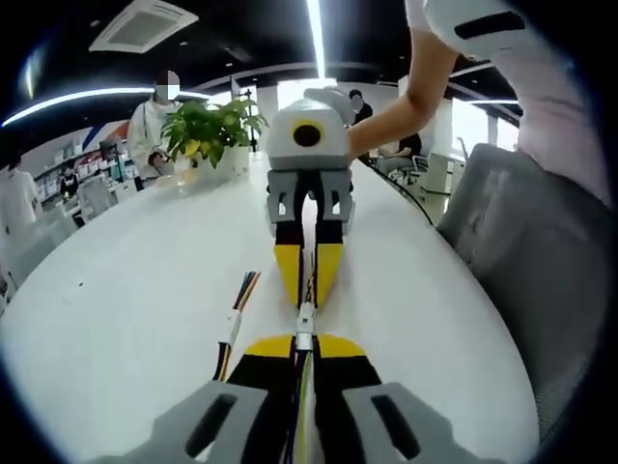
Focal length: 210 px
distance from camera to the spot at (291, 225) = 168 millimeters
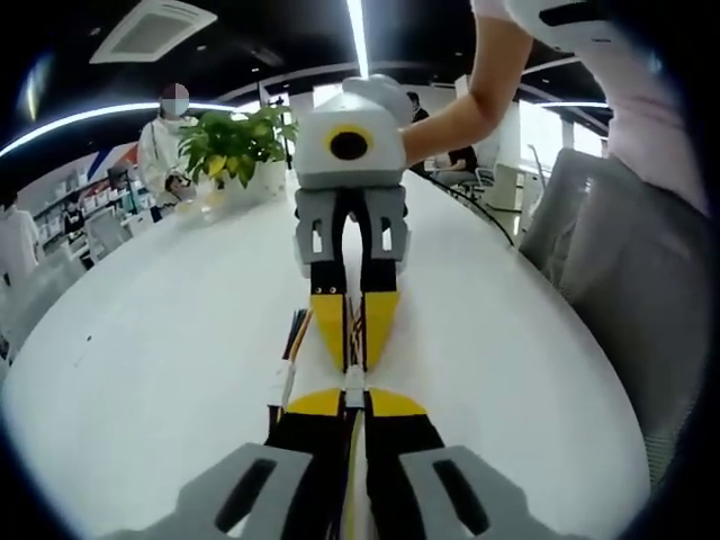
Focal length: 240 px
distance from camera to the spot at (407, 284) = 228 millimeters
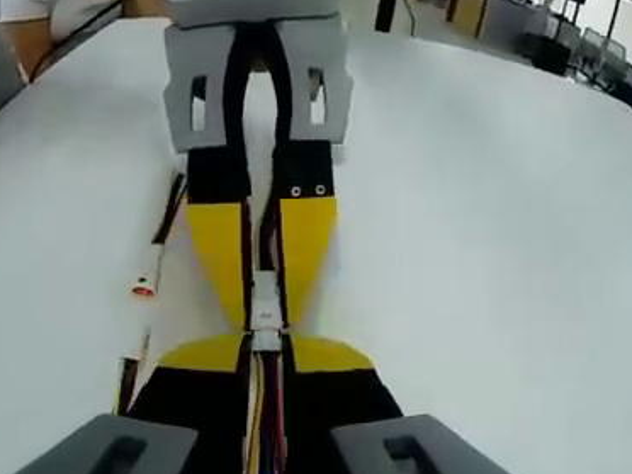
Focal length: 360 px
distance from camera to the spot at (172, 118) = 133 millimeters
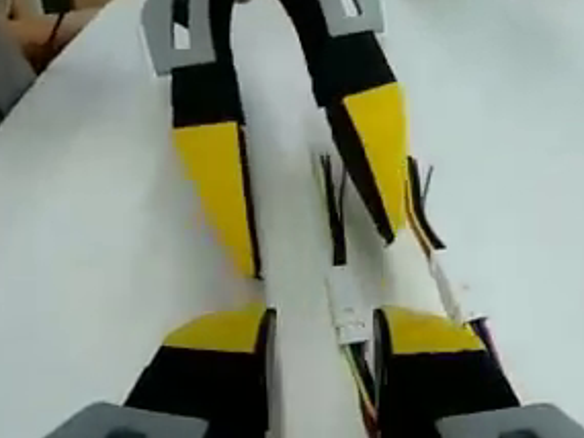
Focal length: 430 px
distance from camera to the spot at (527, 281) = 159 millimeters
